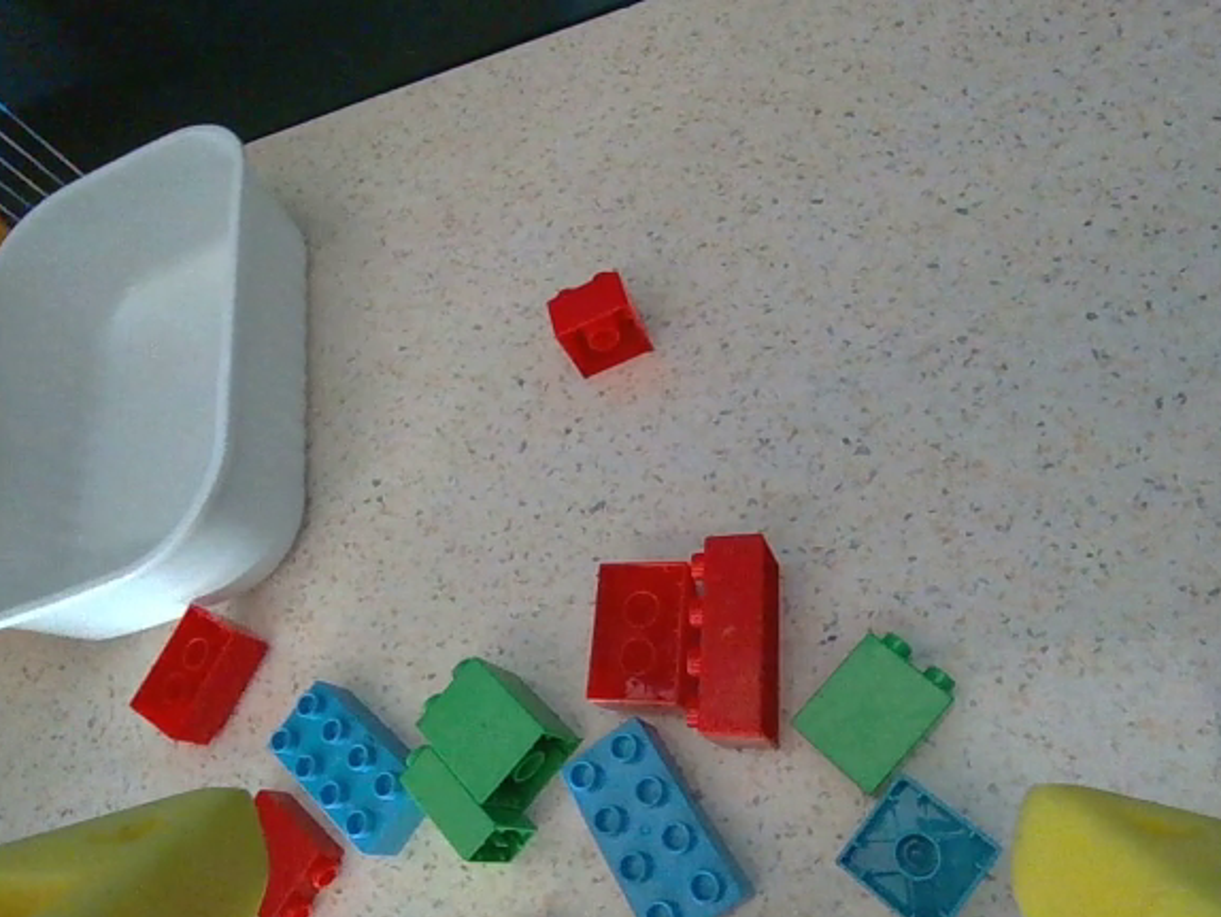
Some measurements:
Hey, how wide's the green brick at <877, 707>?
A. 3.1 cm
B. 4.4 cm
A. 3.1 cm

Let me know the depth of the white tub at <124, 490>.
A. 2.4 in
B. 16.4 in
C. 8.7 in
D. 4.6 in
B. 16.4 in

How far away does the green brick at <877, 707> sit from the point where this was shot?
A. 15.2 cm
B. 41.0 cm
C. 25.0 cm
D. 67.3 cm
C. 25.0 cm

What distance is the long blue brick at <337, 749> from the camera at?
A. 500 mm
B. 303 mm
B. 303 mm

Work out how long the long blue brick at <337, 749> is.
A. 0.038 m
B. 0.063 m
B. 0.063 m

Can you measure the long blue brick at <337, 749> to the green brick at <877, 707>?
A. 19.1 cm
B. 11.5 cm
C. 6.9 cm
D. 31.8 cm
A. 19.1 cm

